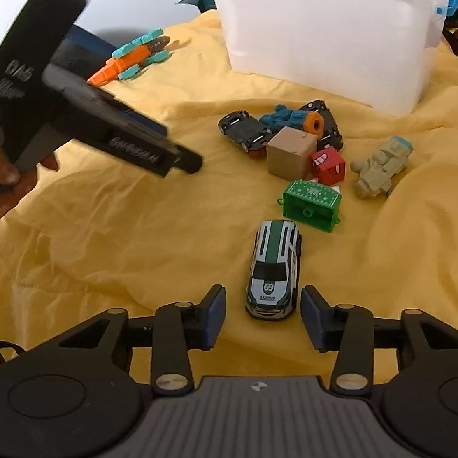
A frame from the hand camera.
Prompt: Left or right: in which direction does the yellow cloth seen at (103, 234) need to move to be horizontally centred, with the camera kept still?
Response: right

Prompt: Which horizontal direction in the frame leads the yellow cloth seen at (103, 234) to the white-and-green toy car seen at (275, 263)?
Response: right

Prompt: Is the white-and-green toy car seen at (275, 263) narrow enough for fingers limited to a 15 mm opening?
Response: no

